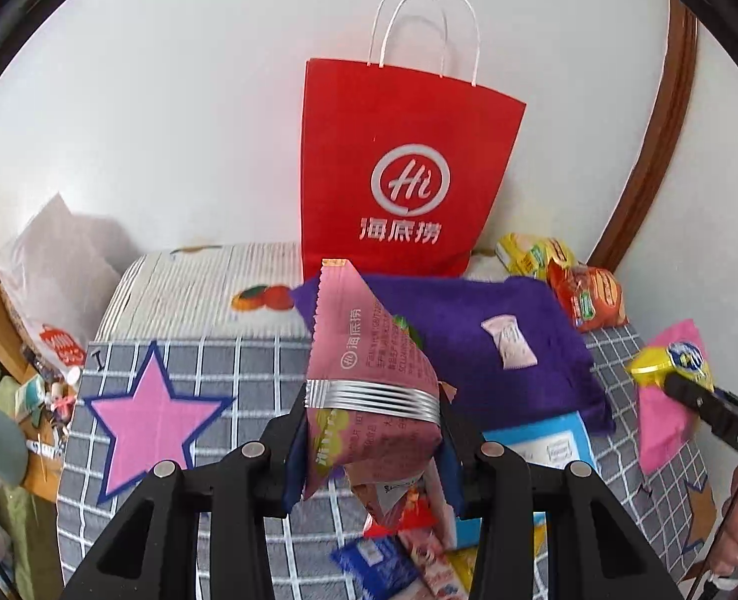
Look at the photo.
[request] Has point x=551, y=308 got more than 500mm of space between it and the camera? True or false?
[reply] false
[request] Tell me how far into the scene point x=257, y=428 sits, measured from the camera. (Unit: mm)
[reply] roughly 248mm
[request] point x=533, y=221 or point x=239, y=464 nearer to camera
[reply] point x=239, y=464
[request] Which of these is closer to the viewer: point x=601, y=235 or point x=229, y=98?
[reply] point x=229, y=98
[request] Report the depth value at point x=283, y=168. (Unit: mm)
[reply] roughly 378mm
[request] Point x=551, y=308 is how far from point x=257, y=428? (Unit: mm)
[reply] roughly 396mm
